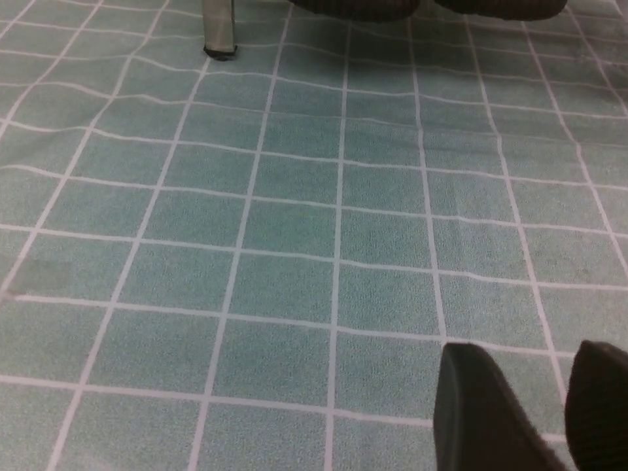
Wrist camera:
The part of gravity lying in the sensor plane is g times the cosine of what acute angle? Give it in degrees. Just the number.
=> 44
